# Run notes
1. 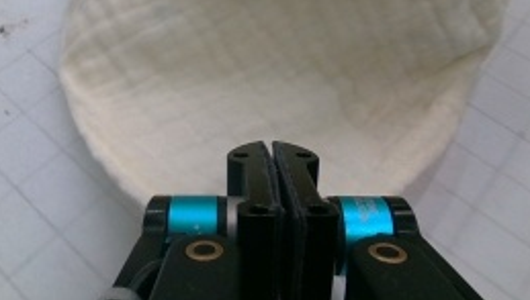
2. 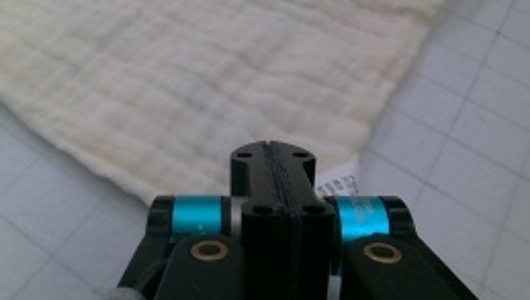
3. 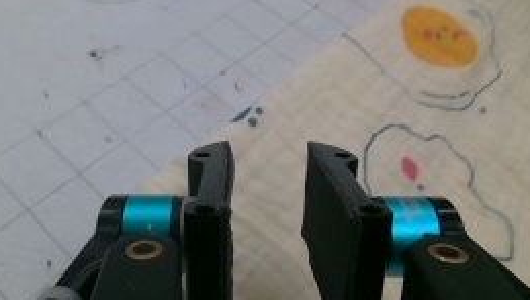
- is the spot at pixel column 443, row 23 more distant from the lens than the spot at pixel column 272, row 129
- yes
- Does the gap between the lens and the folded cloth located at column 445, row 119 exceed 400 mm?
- no
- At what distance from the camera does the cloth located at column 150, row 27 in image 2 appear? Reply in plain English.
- The cloth located at column 150, row 27 in image 2 appears at a camera distance of 155 mm.
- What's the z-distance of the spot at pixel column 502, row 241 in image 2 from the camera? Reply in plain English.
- The estimated depth of the spot at pixel column 502, row 241 in image 2 from the camera is 130 mm.
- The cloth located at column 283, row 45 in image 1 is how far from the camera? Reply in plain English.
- The z-distance from the camera to the cloth located at column 283, row 45 in image 1 is 184 mm.
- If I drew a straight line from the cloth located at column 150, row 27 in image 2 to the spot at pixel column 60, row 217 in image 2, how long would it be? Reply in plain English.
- The direct distance between the cloth located at column 150, row 27 in image 2 and the spot at pixel column 60, row 217 in image 2 works out to 75 mm.
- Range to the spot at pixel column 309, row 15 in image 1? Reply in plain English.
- The spot at pixel column 309, row 15 in image 1 appears at a camera distance of 187 mm.
